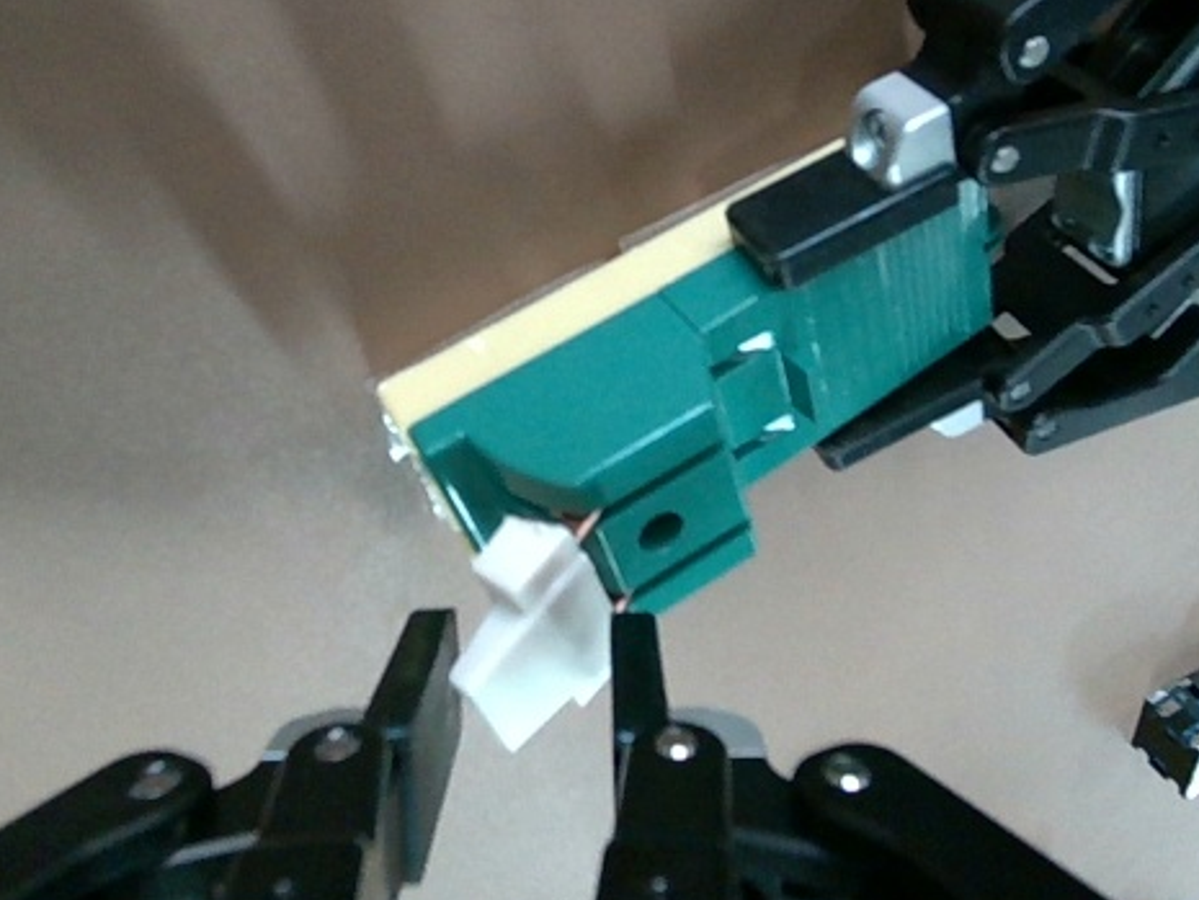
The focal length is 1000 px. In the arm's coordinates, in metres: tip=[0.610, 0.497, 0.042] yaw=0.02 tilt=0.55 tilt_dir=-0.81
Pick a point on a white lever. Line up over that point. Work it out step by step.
White lever: at (537, 648)
Going straight down, the gripper lands at: (533, 681)
Error right in the picture ≈ -0.002 m
Error up in the picture ≈ 0.016 m
Picture right, in the arm's axes = (cos(yaw), sin(yaw)) = (cos(0.02), sin(0.02)) = (1.000, 0.020)
Picture up, in the arm's axes = (-sin(yaw), cos(yaw)) = (-0.020, 1.000)
Move = error right * picture right + error up * picture up = -0.002 * (1.000, 0.020) + 0.016 * (-0.020, 1.000) = (-0.002, 0.016) m
Goal = tip + move = (0.610, 0.497) + (-0.002, 0.016) = (0.608, 0.513) m
Length of the move = sqrt((-0.002)^2 + 0.016^2) = 0.016 m
Already lined up (within 0.02 m)? 0.016 < 0.02, so yes
